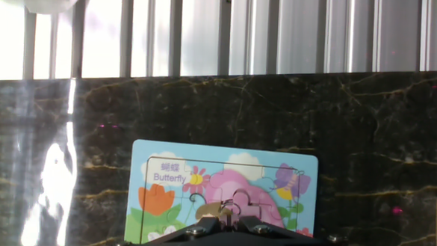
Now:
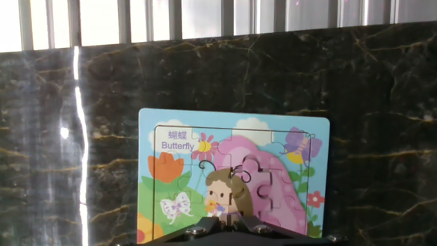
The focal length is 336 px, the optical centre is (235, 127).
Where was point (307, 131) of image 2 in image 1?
[296, 168]
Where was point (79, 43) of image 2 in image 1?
[79, 76]
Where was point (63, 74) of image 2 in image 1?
[61, 104]
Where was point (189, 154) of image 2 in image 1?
[180, 186]
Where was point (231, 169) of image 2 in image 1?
[221, 202]
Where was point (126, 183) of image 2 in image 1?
[114, 215]
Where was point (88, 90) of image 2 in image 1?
[84, 121]
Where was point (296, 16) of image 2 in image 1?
[286, 61]
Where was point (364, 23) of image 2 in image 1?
[349, 70]
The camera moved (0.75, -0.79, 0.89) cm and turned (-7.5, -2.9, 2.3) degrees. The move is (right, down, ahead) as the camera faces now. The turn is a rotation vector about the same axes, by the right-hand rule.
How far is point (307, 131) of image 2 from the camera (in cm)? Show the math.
Match in image 1: (296, 168)
Lens distortion: small
Without the rotation = (296, 168) rotated by (7.5, 2.9, -2.3) degrees = (314, 121)
Parallax in y = 121 − 131 = -10 px
Pixels from centre = 121 − 127 = -6 px
Depth = (focal length × move down − pixels from centre × move ahead) / parallax = (336 × (-0.79) − (-6) × 0.89) / (-10) = (-265.44 − (-5.34)) / (-10) = -260.1 / (-10) = 26.0 cm
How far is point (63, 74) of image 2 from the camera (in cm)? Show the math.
Match in image 1: (61, 104)
Lens distortion: small
Without the rotation = (61, 104) rotated by (7.5, 2.9, -2.3) degrees = (78, 67)
Parallax in x = 78 − 63 = 15 px
Pixels from centre = 78 − 235 = -157 px
Depth = (focal length × move right − pixels from centre × move ahead) / parallax = (336 × 0.75 − (-157) × 0.89) / 15 = (252 − (-139.73)) / 15 = 391.73 / 15 = 26.1 cm
